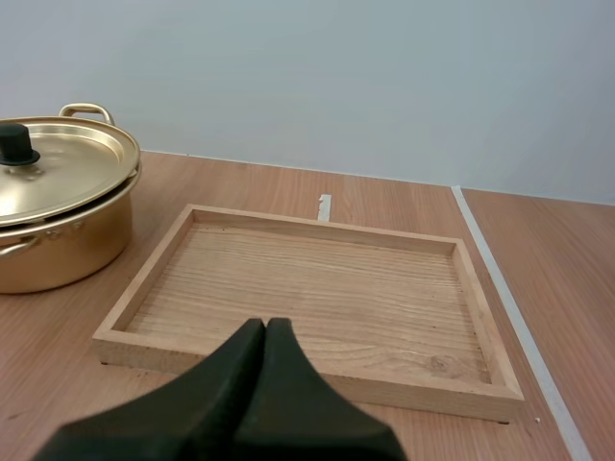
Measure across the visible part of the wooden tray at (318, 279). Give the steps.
Real span ≈ 26.0 cm
Edges: (129, 283), (498, 332)
Span in the image = √((498 - 129)² + (332 - 283)²) = 372 px
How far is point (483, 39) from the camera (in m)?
0.38
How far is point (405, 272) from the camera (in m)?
0.32
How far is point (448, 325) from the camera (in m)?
0.28
